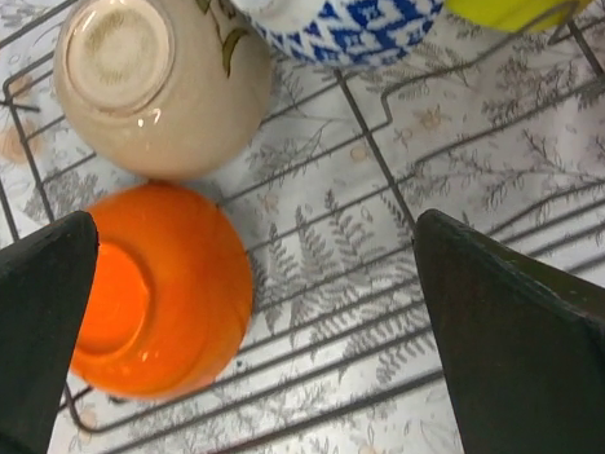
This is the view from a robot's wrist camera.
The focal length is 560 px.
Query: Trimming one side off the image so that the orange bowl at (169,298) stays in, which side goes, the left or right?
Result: right
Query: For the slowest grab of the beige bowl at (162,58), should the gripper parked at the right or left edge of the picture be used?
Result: right
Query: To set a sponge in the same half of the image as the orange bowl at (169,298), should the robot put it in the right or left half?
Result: left
